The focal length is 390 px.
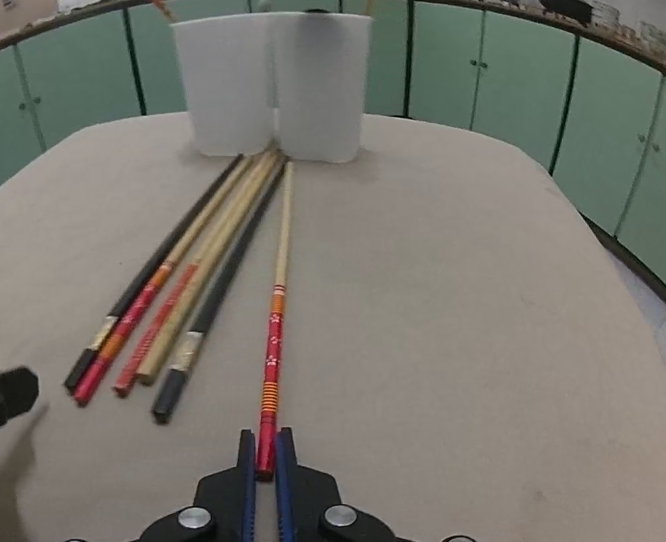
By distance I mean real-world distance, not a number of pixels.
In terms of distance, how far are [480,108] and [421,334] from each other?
1813mm

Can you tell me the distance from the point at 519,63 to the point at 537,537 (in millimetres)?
1757

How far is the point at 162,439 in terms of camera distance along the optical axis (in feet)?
0.378

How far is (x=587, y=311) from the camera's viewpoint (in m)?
0.187

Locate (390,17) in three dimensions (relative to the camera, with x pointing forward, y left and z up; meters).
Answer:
(1.702, -0.351, 1.306)

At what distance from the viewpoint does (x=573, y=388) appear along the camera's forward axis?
0.145 m

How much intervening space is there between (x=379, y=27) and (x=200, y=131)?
6.004ft

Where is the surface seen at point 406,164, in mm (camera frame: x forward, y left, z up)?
(316, -63, 89)

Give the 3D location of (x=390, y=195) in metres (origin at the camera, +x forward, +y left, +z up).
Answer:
(0.267, -0.040, 0.052)

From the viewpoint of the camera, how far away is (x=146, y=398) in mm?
128

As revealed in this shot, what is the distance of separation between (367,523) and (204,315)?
0.116 m

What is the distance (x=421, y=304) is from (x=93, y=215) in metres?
0.223

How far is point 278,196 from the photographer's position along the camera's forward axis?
257 millimetres

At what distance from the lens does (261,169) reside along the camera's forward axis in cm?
28.3

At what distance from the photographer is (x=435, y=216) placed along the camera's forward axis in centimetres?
24.8

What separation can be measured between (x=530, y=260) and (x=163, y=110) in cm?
157.8

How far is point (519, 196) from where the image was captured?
292 millimetres

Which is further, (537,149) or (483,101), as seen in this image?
(483,101)

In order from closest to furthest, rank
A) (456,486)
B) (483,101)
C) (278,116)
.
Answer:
(456,486) < (278,116) < (483,101)

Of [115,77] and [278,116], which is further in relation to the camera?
[115,77]

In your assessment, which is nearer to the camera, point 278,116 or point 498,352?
point 498,352

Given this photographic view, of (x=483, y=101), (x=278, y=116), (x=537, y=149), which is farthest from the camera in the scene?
(x=483, y=101)

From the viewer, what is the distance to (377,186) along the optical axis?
276 millimetres
